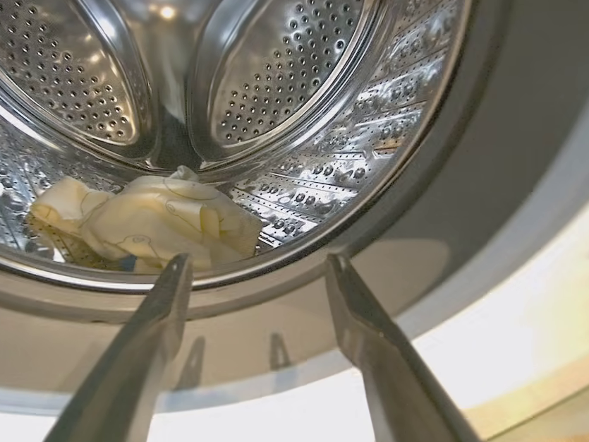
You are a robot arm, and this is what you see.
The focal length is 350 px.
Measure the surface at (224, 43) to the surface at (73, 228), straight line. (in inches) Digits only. 10.2
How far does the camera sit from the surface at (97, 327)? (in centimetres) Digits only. 20.7
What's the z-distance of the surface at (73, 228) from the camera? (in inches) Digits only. 13.0
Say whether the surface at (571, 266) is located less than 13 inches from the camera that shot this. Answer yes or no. yes
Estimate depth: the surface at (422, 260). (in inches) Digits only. 6.5
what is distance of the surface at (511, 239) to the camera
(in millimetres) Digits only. 131
